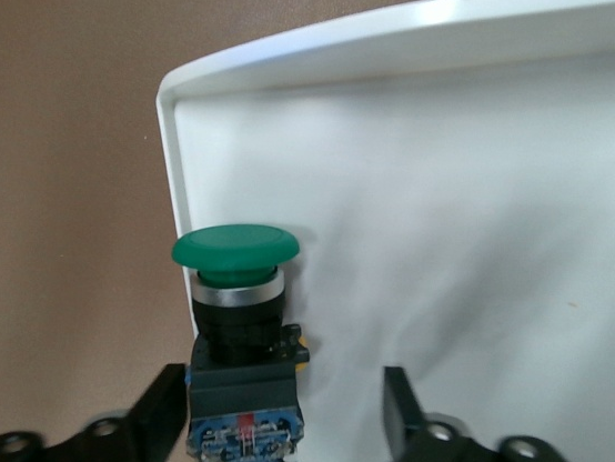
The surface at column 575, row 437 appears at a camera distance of 16.6 cm.
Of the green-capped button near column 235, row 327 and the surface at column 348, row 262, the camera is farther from the surface at column 348, row 262.
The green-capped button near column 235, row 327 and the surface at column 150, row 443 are 4.1 cm apart.
